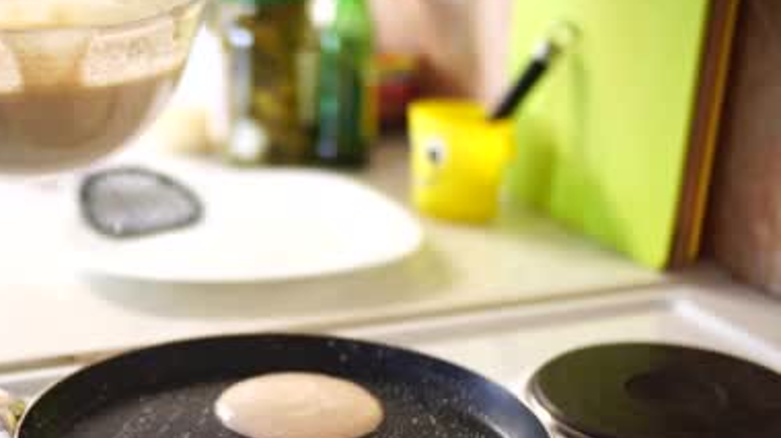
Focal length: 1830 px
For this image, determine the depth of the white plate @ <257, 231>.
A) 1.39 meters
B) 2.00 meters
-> A
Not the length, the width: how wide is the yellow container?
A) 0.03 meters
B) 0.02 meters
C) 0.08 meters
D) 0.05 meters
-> C
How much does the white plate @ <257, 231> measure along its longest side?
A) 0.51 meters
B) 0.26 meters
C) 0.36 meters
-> B
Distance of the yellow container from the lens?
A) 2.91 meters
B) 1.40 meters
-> B
